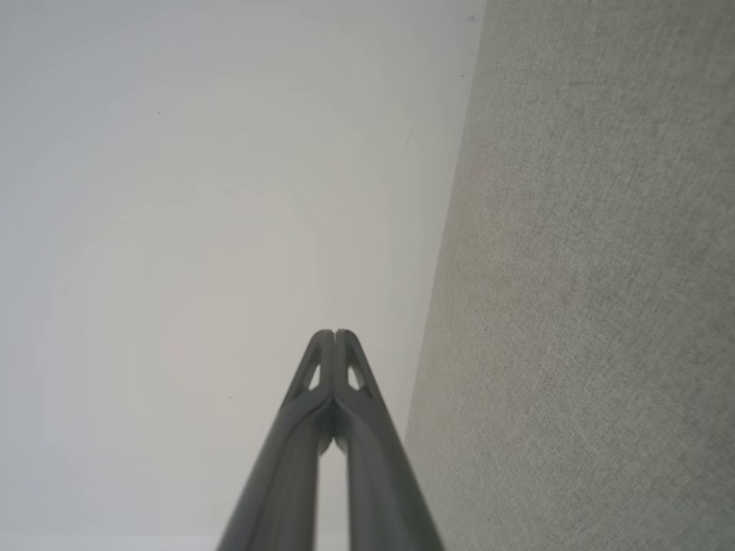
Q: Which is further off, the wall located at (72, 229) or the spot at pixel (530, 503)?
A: The wall located at (72, 229).
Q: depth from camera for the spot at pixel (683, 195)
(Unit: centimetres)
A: 13.9 cm.
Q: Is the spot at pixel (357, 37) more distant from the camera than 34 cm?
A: Yes.
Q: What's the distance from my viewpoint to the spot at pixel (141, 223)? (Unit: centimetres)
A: 52.5 cm.
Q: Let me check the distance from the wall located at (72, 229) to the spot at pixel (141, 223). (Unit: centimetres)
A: 10.0 cm.
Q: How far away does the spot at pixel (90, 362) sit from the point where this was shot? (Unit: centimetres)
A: 61.4 cm.
